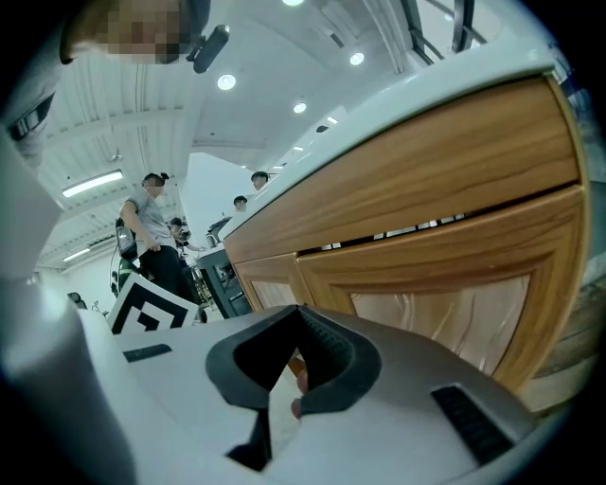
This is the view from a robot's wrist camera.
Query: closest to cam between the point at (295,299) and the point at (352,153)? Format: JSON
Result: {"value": "point at (352,153)"}
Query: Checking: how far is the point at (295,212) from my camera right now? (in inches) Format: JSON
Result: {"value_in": 6.1}
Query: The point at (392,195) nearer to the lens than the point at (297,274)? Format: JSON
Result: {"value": true}
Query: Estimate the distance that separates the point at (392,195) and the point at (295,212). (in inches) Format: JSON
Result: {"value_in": 3.8}
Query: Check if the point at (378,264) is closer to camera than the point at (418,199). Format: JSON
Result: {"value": false}
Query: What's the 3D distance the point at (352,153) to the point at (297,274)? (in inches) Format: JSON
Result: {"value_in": 6.0}
